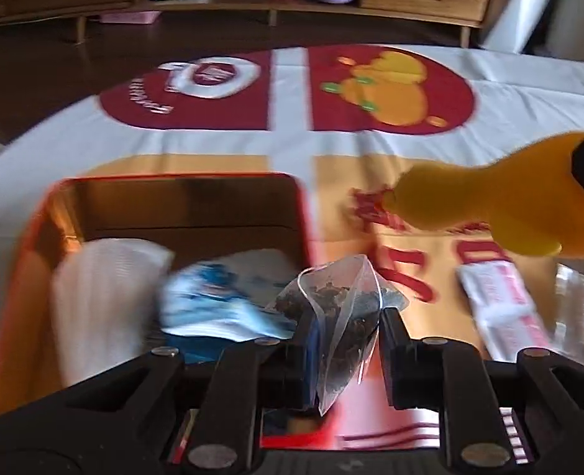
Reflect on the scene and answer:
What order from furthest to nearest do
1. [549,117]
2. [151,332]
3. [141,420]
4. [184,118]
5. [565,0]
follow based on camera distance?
[565,0], [549,117], [184,118], [151,332], [141,420]

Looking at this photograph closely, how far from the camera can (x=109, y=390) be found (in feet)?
0.269

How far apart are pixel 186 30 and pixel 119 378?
1870mm

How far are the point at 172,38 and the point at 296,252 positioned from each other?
1.607 metres

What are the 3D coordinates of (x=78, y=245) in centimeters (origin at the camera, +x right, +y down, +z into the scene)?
(-16.8, 0.8, 33.9)

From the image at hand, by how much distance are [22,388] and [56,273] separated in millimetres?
98

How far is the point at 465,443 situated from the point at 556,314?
30.8cm

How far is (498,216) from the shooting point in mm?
167

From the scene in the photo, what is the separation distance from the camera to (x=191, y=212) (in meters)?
0.341

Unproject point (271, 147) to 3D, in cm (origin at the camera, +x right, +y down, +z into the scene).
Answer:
(-2.0, -8.5, 43.8)

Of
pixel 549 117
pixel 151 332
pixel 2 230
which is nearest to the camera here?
pixel 151 332

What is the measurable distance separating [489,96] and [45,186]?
20.61 inches

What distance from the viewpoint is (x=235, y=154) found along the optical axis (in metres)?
0.429

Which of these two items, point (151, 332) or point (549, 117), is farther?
point (549, 117)

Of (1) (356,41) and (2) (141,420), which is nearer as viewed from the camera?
(2) (141,420)

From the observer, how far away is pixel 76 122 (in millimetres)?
459

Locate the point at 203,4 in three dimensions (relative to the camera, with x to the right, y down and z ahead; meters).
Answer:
(-0.354, -0.861, 1.575)

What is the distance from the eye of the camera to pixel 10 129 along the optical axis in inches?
50.44

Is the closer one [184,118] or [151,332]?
[151,332]

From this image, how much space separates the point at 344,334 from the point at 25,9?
6.358 feet

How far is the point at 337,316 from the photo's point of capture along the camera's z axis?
0.141 meters

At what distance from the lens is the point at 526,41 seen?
1.738 m

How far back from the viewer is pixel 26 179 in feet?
1.295
